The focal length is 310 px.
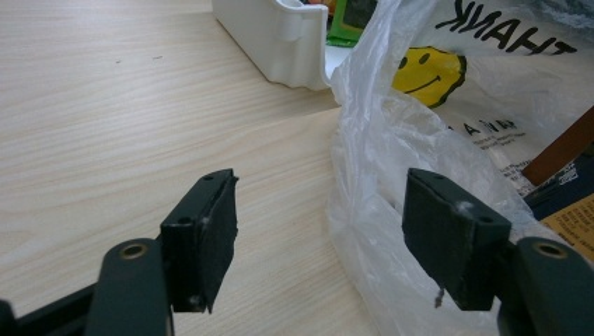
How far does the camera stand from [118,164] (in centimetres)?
20.0

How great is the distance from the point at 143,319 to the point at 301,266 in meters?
0.14

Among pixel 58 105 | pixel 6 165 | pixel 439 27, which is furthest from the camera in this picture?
pixel 439 27

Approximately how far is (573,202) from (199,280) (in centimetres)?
16.1

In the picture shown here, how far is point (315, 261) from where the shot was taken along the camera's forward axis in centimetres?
18.1

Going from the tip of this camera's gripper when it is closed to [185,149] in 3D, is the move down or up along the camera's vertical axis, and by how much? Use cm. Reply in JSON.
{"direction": "up", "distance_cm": 2.2}

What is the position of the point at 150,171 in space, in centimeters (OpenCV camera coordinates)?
(-9.7, 0.2, 20.1)

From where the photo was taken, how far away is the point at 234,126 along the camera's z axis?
24.3 cm

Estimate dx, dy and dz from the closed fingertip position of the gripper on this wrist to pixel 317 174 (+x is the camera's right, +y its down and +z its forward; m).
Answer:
(0.005, -0.003, 0.112)

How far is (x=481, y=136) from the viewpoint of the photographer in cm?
28.4

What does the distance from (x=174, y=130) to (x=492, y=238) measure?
8.47 inches

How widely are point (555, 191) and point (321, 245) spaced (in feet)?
0.40

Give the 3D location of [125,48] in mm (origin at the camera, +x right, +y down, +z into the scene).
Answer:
(-162, -114, 286)

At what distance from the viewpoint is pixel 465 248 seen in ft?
0.23

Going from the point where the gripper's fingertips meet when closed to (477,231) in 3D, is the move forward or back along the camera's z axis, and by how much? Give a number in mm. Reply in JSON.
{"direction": "back", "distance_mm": 46}

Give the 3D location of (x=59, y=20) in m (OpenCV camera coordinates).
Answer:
(-0.234, -0.146, 0.297)

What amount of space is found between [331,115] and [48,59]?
24.6cm

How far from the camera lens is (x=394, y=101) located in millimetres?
181

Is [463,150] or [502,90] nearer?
[463,150]

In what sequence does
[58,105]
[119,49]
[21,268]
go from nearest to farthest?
[21,268] < [58,105] < [119,49]

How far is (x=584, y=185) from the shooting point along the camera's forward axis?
132 mm

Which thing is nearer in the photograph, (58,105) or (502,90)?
(58,105)

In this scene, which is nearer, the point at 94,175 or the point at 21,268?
the point at 21,268

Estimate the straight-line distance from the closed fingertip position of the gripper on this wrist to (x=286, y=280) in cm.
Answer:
8.0

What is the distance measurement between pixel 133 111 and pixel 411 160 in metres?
0.21

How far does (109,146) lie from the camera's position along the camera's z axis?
0.21m

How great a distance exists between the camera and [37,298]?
0.14 meters
